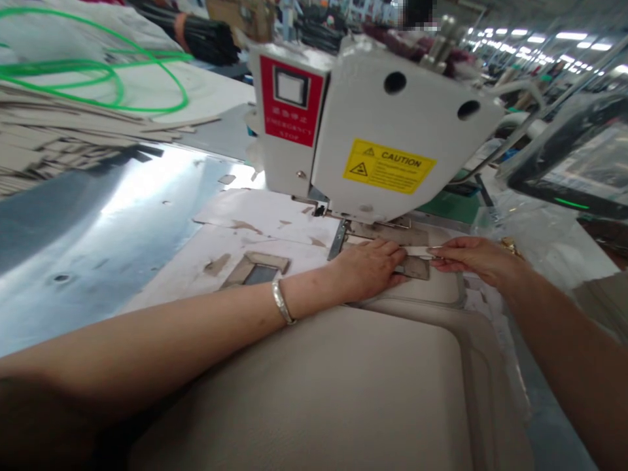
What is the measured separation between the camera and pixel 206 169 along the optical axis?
1.344ft

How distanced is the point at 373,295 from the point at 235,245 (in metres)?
0.198

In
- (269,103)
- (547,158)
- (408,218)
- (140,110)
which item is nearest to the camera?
(269,103)

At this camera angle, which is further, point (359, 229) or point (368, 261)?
point (359, 229)

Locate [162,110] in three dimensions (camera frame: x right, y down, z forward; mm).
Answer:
(-318, -362, 541)

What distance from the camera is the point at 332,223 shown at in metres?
0.351

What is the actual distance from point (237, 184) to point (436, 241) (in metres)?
0.372

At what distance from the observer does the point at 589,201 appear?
22.2 cm

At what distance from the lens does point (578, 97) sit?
0.532 feet

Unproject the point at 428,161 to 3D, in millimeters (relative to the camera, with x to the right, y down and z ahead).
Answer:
(83, -72, 140)

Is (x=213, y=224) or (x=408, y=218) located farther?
(x=408, y=218)

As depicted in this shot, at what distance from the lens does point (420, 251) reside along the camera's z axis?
1.012ft

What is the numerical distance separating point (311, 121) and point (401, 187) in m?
0.091

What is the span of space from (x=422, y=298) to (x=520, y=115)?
0.582 metres

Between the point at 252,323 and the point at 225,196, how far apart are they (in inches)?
10.45

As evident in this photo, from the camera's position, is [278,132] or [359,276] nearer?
[278,132]

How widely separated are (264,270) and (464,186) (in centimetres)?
49.1

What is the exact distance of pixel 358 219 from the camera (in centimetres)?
24.5

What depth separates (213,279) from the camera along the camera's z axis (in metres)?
0.270

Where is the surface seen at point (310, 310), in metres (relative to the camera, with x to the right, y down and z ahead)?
(-0.002, 0.093, 0.197)

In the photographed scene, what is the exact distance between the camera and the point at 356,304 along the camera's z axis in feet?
0.851

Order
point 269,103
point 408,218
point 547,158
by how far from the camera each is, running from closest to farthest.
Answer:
point 269,103
point 547,158
point 408,218

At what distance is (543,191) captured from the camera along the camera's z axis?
23.0 centimetres
